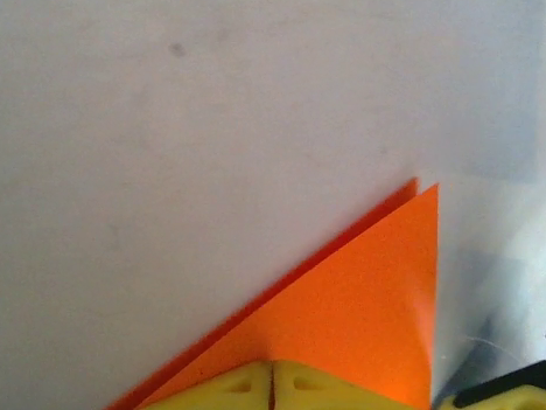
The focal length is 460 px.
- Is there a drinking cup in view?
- No, there is no drinking cup in view.
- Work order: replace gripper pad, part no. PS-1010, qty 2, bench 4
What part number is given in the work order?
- PS-1010
- is the spot at (303, 409) behind the spot at (503, 224) depth-wise
- nope
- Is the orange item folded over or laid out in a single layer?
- Folded over
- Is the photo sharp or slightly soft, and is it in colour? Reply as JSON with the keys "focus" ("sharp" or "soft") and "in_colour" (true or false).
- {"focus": "soft", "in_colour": true}
- Depth estimate for the sheet near (357, 307), please. No need to be exact.
- ~118 mm
